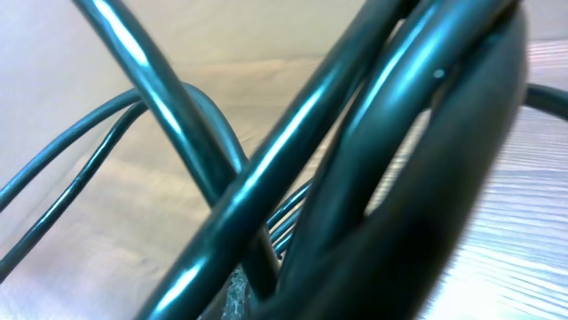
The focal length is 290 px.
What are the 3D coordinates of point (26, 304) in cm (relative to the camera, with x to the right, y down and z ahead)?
(-48.7, 27.8, 54.5)

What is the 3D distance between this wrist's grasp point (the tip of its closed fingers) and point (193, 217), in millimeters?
456

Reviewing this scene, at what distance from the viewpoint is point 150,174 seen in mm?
641

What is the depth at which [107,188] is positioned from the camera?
2.211 ft

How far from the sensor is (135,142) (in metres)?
0.748

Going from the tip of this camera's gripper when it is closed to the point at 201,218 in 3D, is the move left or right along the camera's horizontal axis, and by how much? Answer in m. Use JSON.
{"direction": "left", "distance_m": 0.142}

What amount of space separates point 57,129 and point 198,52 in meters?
0.440

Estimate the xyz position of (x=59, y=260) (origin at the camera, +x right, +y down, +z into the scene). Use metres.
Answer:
(-0.454, 0.209, 0.584)

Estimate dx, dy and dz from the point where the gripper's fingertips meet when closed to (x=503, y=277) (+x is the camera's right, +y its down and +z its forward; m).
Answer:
(0.235, 0.090, 0.205)

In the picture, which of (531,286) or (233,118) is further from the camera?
(233,118)

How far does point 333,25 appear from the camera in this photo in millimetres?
597

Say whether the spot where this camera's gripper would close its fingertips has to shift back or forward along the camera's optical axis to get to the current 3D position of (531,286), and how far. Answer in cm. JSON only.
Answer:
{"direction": "forward", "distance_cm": 19.3}

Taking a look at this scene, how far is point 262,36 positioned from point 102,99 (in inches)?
20.98

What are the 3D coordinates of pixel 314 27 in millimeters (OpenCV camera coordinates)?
(72, -284, 619)

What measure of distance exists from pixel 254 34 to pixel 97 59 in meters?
0.491

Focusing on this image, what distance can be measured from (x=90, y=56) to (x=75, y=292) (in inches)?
25.18

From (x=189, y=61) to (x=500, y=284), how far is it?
90.9 cm

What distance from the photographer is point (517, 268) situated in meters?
0.300

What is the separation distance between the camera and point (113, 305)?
468mm

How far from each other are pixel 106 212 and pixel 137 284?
0.731ft

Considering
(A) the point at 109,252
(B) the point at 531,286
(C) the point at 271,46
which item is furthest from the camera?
(C) the point at 271,46

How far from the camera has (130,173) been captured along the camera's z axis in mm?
674

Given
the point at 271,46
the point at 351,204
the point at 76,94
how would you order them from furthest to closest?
the point at 76,94 > the point at 271,46 > the point at 351,204

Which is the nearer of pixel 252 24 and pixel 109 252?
pixel 109 252

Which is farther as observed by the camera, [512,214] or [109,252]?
[109,252]

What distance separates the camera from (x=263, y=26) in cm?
67.3

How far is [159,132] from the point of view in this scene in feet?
2.412
